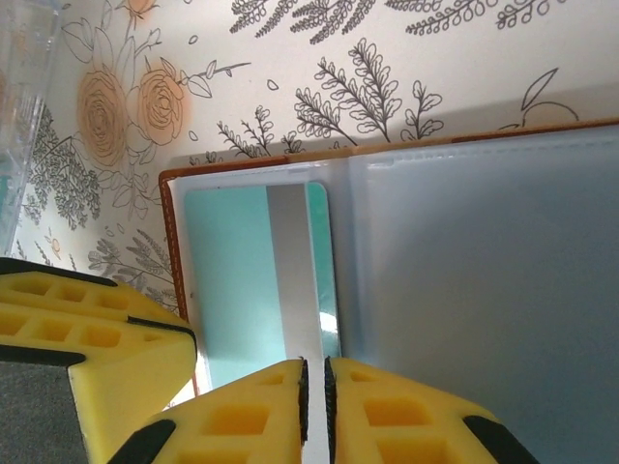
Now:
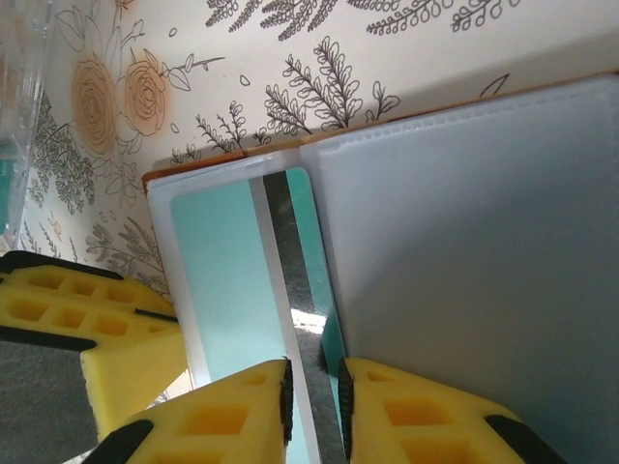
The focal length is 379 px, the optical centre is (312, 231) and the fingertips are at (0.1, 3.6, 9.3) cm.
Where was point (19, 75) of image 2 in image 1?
[18, 90]
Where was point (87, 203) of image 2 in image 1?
[91, 217]
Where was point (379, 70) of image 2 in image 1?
[419, 69]
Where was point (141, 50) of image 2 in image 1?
[157, 59]
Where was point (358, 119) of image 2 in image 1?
[397, 119]
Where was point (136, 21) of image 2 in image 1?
[152, 30]
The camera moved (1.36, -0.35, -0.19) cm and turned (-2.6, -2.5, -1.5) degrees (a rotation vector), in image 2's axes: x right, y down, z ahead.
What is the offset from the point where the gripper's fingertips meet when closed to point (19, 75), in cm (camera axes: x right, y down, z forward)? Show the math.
In image 1: (18, 90)
Lens distortion: small
Without the rotation = (18, 90) rotated by (2.6, 2.5, 1.5) degrees = (43, 68)
Parallax in x = 43 - 19 = 24 px
Pixels from centre = 43 - 312 = -269 px
Depth = (focal length × move right - pixels from centre × move ahead) / parallax = (379 × 1.36 - (-269) × (-0.19)) / 24 = (515.44 - 51.11) / 24 = 464.33 / 24 = 19.3 cm
Right of the camera ≈ -15.1 cm
Down from the camera ≈ -8.1 cm
Offset = (right, down, depth) - fingertips = (-15.1, -8.1, 19.3) - (0.1, 3.6, 9.3) = (-15.2, -11.7, 10.0) cm
Between the fingers? no
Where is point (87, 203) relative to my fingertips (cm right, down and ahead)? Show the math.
In image 1: (91, 217)
Lens distortion: small
Without the rotation = (91, 217) rotated by (2.6, 2.5, 1.5) degrees = (113, 195)
Parallax in x = 113 - 87 = 26 px
Pixels from centre = 113 - 312 = -199 px
Depth = (focal length × move right - pixels from centre × move ahead) / parallax = (379 × 1.36 - (-199) × (-0.19)) / 26 = (515.44 - 37.81) / 26 = 477.63 / 26 = 18.4 cm
Right of the camera = (x - centre x) × depth / focal length = (87 - 312) × 18.4 / 379 = -10.9 cm
Down from the camera = (y - centre y) × depth / focal length = (203 - 231) × 18.4 / 379 = -1.4 cm
Offset = (right, down, depth) - fingertips = (-10.9, -1.4, 18.4) - (0.1, 3.6, 9.3) = (-11.0, -5.0, 9.1) cm
Between the fingers? no
